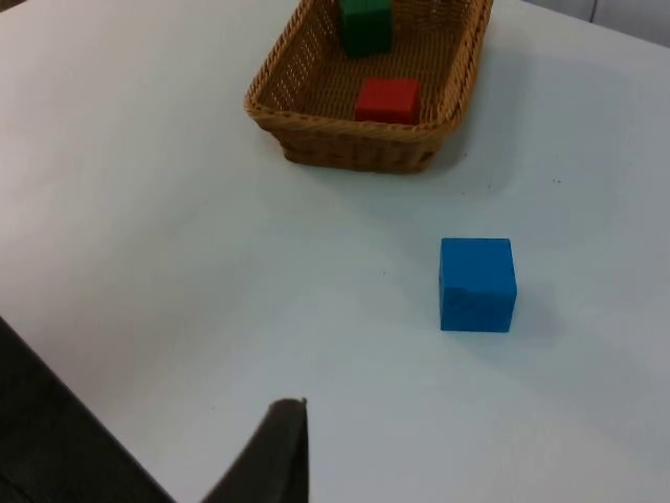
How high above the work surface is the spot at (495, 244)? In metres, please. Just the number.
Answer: 0.049
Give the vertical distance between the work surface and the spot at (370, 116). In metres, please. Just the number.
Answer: 0.058
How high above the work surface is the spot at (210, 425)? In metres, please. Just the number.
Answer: 0.000
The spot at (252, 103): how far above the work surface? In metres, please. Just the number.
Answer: 0.066
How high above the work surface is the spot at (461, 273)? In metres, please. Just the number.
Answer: 0.049
